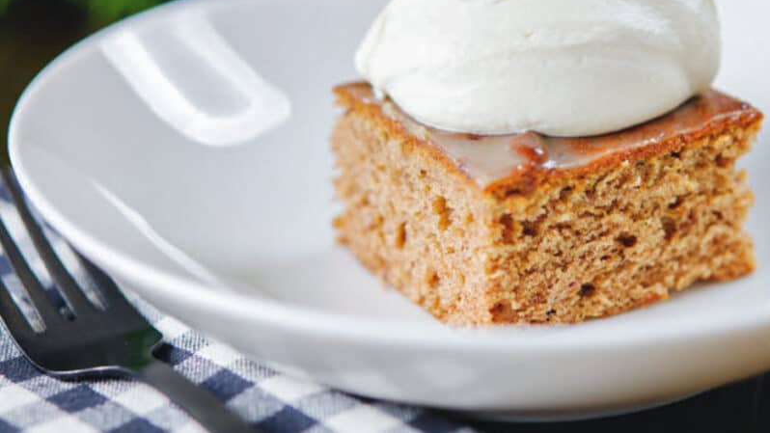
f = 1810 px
| the square cake slice at (545, 211) longest dimension | 3.2 inches |
